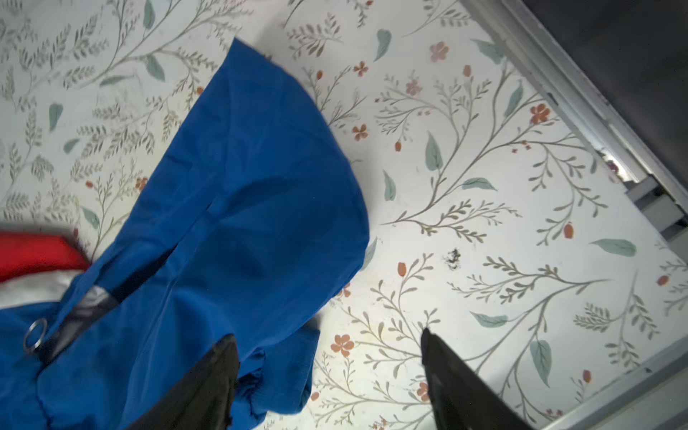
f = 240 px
please estimate depth for the spot at (488, 107)
A rough figure will do. Tell me briefly. Answer: 209 millimetres.
At what distance from the camera does the spot at (474, 75) appear? A rough figure will do. Tell me briefly. Answer: The depth is 212 millimetres.
What's the z-distance of the spot at (400, 90) from the camera? A rough figure will do. Tell me briefly. Answer: Maybe 220 millimetres.
Compute the depth of the spot at (417, 30) in camera coordinates. A rough figure will do. Tell me briefly. Answer: About 220 millimetres from the camera.
If I drew a straight line from the spot at (474, 75) to the spot at (439, 100), how long would it be? A rough figure will do. Tell me briefly. Answer: About 35 millimetres.
What is the depth value of the spot at (430, 232)? A rough figure will do. Tell me briefly. Answer: Its depth is about 210 millimetres.
Determine the distance from the spot at (388, 373) to the spot at (430, 232). A rough figure will do. Tell me briefly. Answer: Somewhere around 120 millimetres.
